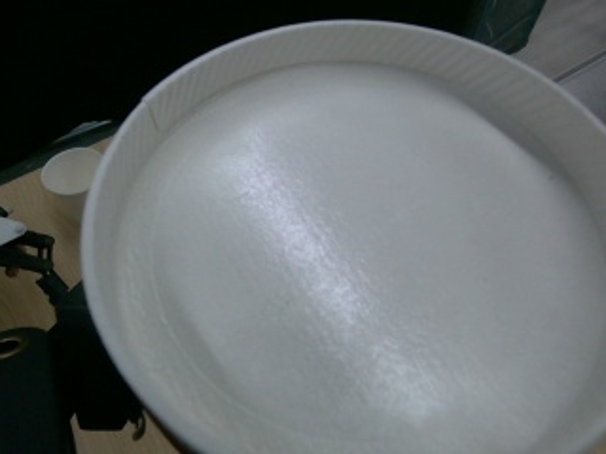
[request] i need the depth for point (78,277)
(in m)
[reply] 0.496 meters
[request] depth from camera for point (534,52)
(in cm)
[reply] 223.0 centimeters
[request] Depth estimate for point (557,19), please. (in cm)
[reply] 242.4 centimeters
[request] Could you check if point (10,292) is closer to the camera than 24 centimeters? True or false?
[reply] false
